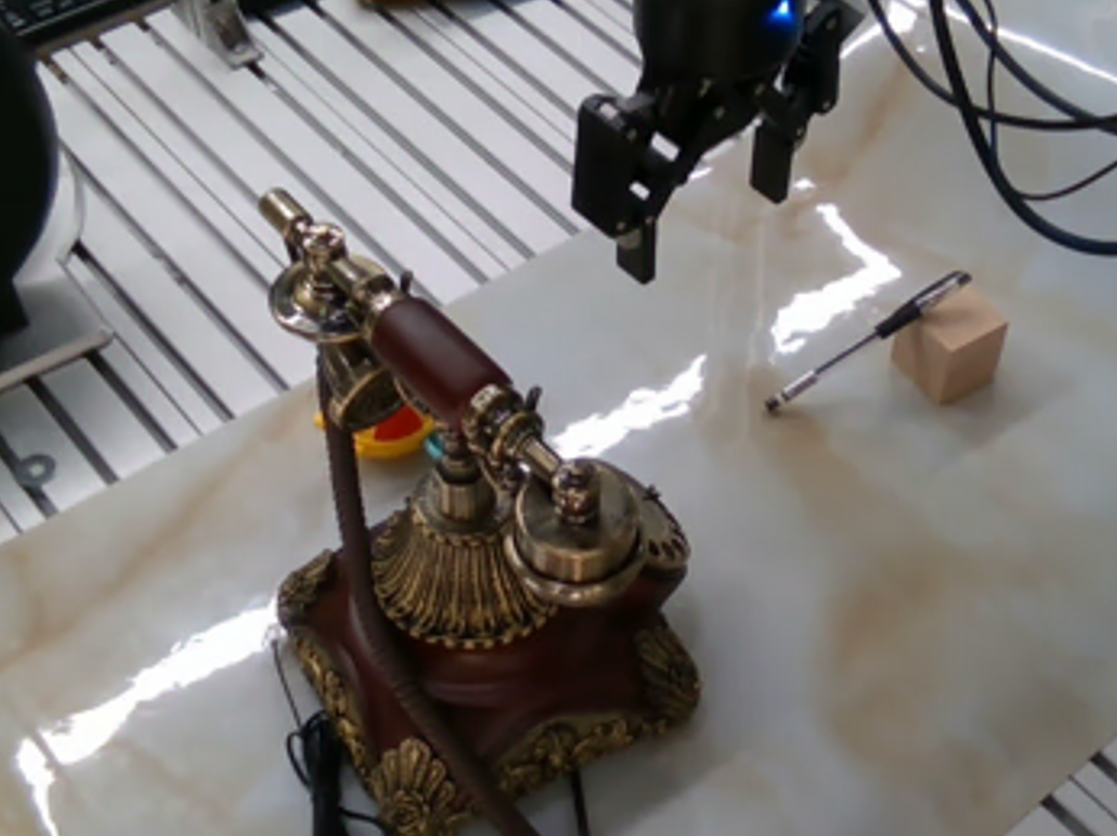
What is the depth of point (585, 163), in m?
0.659
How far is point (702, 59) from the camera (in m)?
0.625
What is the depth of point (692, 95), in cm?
65.4
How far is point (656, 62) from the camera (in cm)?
63.8
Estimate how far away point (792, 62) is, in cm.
72.1
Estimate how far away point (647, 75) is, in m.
0.648
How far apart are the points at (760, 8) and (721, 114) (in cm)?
6.3
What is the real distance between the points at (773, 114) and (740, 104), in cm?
2.0
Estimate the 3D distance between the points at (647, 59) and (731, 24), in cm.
4.7
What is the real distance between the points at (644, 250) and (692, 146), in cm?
5.8
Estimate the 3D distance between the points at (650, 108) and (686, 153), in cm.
2.7
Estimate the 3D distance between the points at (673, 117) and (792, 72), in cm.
10.1
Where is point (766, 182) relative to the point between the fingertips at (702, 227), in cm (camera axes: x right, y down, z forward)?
3.3, -2.5, 1.3
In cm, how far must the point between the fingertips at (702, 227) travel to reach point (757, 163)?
4.6
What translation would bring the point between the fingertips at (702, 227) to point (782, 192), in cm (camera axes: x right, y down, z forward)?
4.1, -2.0, 0.8
